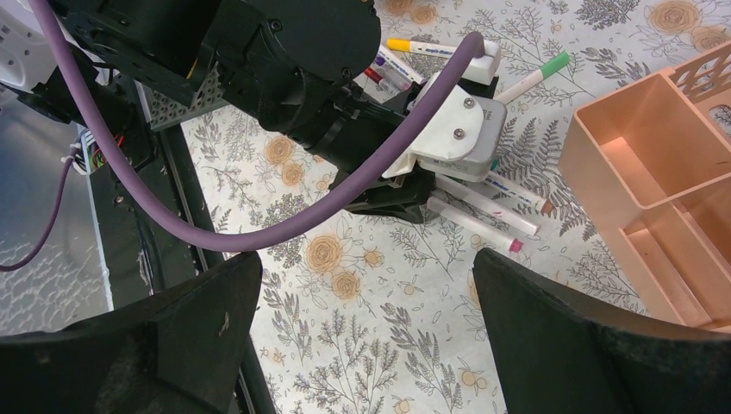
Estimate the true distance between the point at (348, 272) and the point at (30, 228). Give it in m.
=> About 0.517 m
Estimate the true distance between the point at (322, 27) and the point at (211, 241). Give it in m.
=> About 0.103 m
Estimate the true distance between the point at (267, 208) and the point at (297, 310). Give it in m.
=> About 0.125 m
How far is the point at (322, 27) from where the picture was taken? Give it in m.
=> About 0.164 m
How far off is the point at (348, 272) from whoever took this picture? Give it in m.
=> About 0.373 m
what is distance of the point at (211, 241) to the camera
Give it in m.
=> About 0.139 m
